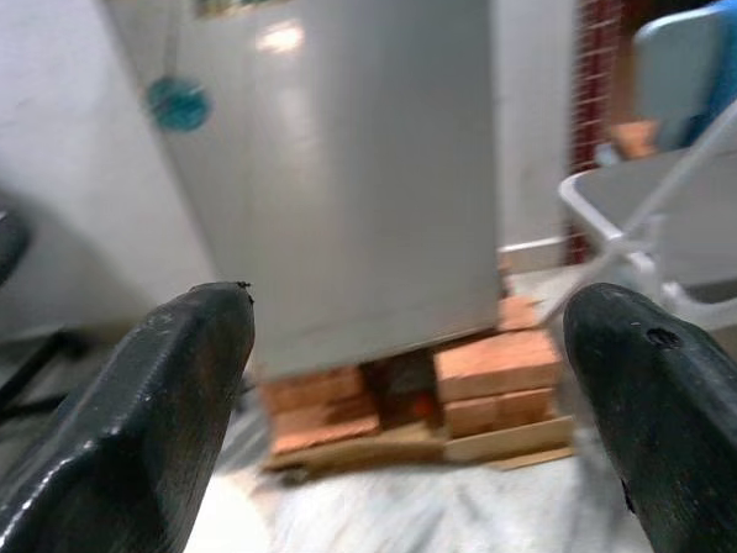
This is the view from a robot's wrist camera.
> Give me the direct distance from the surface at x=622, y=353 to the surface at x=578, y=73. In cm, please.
108.9 cm
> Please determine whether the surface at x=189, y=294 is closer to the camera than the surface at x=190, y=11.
yes
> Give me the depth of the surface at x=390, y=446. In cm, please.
90.8 cm
